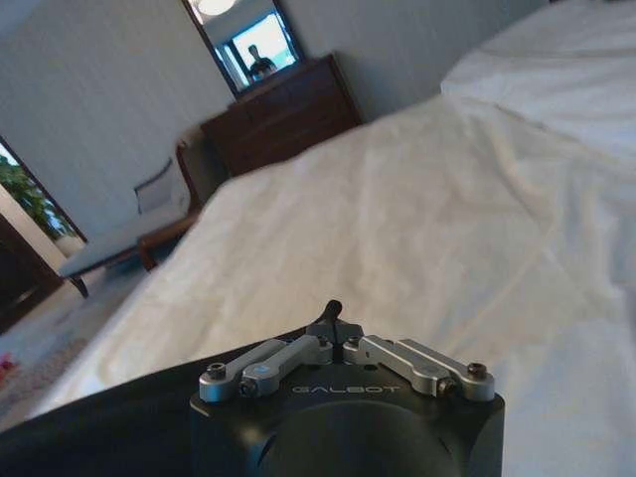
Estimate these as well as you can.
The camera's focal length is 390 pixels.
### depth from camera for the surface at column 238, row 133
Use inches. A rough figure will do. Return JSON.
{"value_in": 120}

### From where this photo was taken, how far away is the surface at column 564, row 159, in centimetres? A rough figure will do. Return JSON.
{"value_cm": 60}

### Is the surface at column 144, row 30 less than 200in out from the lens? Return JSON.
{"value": true}

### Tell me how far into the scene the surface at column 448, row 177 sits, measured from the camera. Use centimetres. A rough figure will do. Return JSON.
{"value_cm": 73}

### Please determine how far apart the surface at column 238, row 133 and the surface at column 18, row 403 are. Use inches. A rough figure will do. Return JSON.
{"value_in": 92}

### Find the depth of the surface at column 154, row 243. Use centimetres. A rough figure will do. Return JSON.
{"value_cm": 186}

